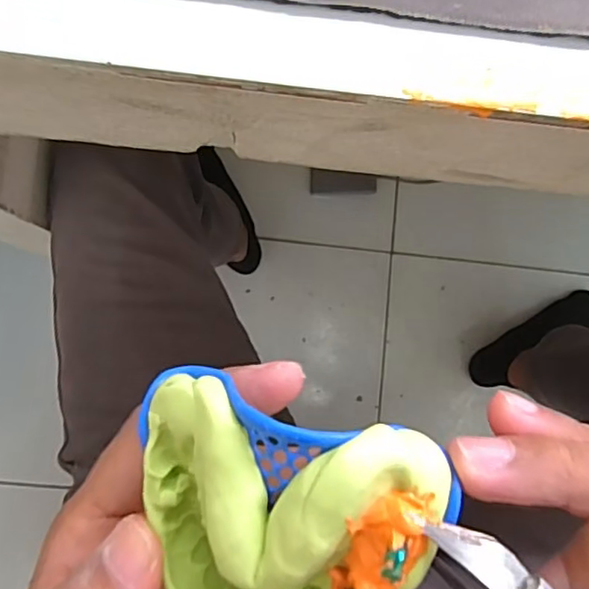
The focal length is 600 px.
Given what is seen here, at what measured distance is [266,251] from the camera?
93.4cm

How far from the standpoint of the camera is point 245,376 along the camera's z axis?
14.2 centimetres

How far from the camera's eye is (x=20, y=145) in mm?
425

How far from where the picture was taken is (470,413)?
36.64 inches

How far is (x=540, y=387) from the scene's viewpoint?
74.5 cm

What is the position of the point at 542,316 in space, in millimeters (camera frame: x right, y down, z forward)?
(397, 30, 952)

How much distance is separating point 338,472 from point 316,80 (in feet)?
0.340

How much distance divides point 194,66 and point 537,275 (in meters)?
0.899

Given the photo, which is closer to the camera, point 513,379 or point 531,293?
point 513,379

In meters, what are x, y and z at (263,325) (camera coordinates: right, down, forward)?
(-0.047, 0.043, 0.939)

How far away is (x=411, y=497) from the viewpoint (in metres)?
0.126

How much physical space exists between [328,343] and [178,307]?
1.699 feet

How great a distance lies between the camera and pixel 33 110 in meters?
0.202

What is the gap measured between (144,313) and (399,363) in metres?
0.581

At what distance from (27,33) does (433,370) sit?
85.8 cm

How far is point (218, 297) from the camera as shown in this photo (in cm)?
49.2

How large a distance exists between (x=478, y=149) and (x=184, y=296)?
300mm

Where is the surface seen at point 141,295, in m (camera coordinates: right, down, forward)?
(-0.113, -0.002, 0.444)

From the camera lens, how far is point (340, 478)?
0.122 meters
